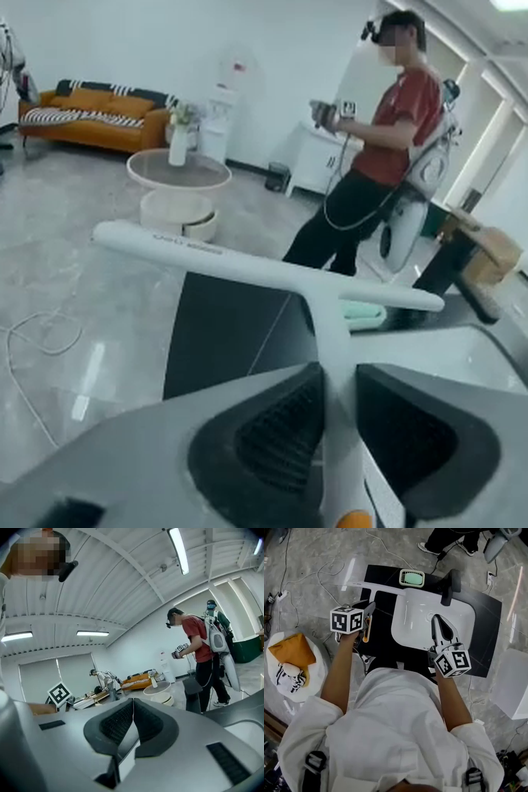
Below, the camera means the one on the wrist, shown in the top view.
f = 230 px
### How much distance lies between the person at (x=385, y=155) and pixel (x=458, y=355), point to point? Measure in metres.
0.783 metres

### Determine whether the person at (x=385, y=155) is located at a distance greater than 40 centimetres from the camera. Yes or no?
yes

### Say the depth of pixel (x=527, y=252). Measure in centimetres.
281.0 centimetres

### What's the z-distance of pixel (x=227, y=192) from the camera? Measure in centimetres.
226.7 centimetres

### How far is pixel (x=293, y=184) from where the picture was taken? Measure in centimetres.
246.4 centimetres

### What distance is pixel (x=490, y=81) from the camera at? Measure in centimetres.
169.9 centimetres

